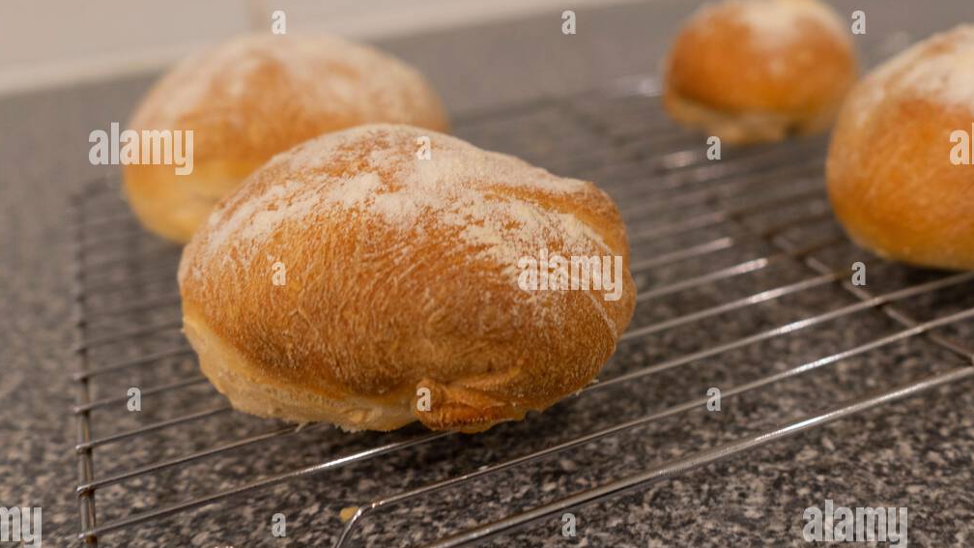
length (the floury bread roll at pixel <405, 282>) - 0.11 meters
